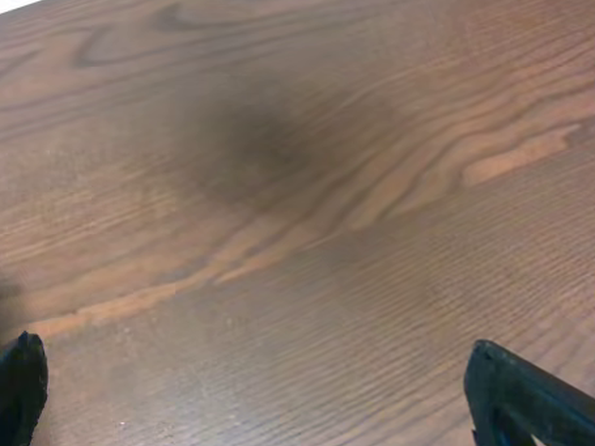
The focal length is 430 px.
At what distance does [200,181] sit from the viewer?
1.185ft

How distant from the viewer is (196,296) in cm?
33.1

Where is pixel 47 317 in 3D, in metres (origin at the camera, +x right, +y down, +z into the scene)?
(-0.199, 0.075, 0.320)

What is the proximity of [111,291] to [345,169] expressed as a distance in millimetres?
219

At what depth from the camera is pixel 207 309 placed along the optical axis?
0.329 metres

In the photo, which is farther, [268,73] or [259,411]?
[268,73]

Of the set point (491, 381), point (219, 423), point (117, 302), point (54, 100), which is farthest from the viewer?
point (54, 100)

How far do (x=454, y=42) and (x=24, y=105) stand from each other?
1.362ft

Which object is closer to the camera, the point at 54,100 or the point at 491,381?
the point at 491,381

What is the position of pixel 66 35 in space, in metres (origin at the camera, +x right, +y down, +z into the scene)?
(-0.233, -0.189, 0.401)

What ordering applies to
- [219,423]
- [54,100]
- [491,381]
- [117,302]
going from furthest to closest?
[54,100]
[117,302]
[219,423]
[491,381]

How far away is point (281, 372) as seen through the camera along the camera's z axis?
318 millimetres

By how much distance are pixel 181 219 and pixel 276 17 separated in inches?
8.90

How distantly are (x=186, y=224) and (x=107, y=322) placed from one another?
99 mm

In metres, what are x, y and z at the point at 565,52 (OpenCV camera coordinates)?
(0.250, -0.160, 0.419)

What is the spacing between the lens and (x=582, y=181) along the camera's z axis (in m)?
0.379

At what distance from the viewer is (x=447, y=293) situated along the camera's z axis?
13.50 inches

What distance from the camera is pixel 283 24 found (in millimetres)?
416

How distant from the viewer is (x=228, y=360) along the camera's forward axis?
318mm

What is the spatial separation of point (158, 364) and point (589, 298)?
33.3 cm

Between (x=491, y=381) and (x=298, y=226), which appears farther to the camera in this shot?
(x=298, y=226)

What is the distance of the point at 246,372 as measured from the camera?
0.316 meters

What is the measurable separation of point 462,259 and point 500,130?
12.7 cm
